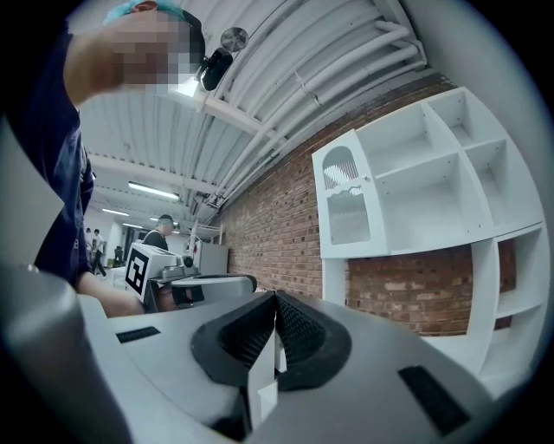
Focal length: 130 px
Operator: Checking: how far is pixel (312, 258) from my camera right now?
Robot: 102.1 centimeters
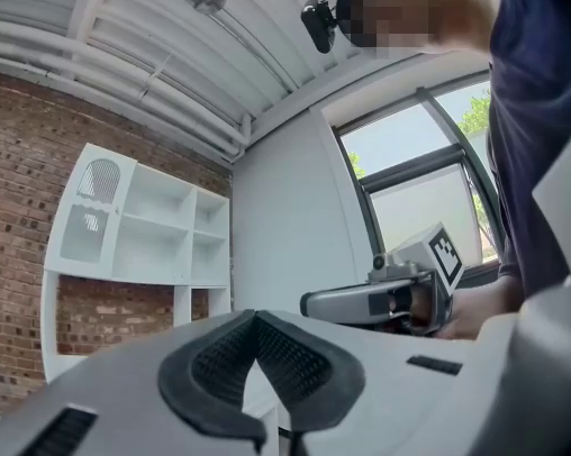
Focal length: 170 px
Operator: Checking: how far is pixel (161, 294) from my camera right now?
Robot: 88.4 centimeters
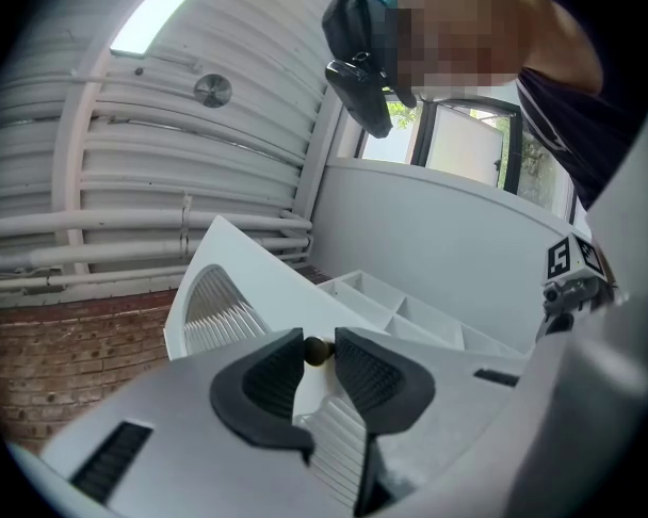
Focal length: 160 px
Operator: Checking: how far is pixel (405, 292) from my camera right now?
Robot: 112.0 centimeters
